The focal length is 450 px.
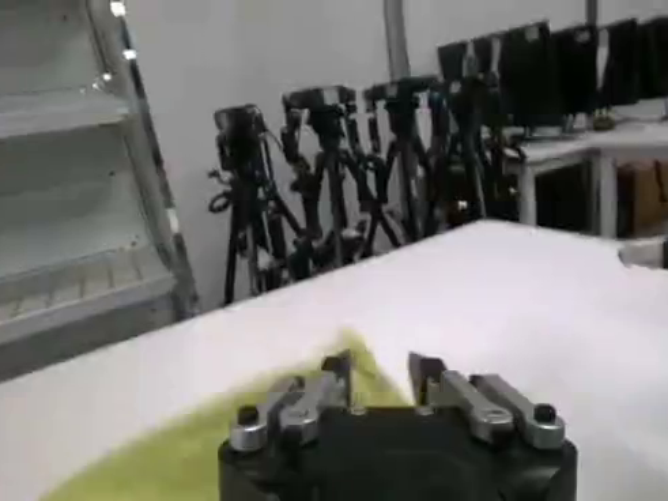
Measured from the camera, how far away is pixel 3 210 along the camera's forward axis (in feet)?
3.705

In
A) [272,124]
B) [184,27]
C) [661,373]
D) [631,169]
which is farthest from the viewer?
[631,169]

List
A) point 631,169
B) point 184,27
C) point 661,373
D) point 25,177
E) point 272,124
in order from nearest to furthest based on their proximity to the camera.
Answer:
point 661,373
point 25,177
point 184,27
point 272,124
point 631,169

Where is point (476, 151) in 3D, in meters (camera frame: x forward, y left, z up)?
(1.484, -0.479, 0.330)

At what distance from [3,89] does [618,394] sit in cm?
139.1

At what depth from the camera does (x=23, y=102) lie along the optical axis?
3.761 feet

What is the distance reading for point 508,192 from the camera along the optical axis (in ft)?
4.743

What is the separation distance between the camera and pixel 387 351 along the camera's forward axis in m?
0.419

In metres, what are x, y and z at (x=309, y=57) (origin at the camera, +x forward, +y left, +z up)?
(1.637, 0.086, 0.697)

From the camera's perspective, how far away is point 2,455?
364mm

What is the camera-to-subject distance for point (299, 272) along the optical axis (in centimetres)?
116.5

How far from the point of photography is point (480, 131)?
1.497 meters

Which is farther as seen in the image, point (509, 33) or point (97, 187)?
point (509, 33)

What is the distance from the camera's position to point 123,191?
48.87 inches

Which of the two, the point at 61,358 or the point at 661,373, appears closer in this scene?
the point at 661,373

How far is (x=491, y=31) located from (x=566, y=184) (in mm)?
778

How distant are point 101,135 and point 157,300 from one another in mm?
463

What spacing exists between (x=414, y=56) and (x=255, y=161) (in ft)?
3.531

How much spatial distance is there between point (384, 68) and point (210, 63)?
70.2cm

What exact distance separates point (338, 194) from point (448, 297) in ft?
2.735

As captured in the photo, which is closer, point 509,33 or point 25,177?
point 25,177

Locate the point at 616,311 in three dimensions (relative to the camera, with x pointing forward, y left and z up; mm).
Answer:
(414, -271, -58)

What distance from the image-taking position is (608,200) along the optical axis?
1356mm
